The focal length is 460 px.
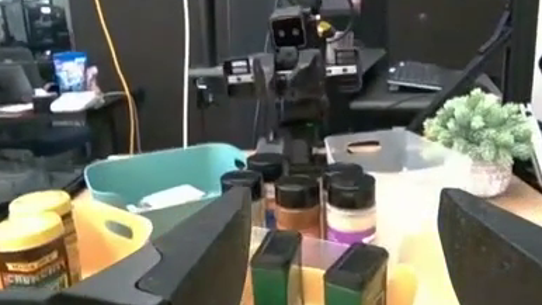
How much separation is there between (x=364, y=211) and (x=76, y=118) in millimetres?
2035

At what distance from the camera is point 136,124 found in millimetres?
2857

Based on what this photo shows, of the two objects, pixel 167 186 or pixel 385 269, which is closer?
pixel 385 269

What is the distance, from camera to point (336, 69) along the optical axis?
58.4 cm

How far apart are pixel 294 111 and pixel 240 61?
0.468ft

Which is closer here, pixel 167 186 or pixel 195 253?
pixel 195 253

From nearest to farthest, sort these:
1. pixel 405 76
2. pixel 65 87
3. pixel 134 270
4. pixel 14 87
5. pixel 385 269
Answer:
pixel 134 270 → pixel 385 269 → pixel 405 76 → pixel 14 87 → pixel 65 87

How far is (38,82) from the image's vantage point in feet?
8.242

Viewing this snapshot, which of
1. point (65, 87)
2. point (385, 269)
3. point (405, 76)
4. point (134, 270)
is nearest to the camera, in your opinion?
point (134, 270)

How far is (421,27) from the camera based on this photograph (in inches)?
101.80

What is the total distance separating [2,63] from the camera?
7.739 feet

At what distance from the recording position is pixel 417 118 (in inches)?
30.02

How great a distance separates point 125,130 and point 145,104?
21.2cm

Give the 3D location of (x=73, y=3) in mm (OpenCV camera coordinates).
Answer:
(-1196, -906, 2758)

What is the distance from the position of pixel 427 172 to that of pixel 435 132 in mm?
59

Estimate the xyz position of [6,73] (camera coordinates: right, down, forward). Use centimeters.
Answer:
(-131.7, -39.4, 229.2)

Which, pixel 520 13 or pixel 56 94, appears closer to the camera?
pixel 520 13

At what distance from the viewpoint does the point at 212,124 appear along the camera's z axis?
4.384 ft

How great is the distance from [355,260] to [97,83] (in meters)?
2.787

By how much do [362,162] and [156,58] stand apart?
7.426 feet

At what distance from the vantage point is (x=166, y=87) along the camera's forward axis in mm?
2783

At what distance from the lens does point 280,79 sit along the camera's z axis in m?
0.582

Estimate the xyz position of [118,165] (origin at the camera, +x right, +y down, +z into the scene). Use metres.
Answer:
(-0.219, 0.017, 0.667)
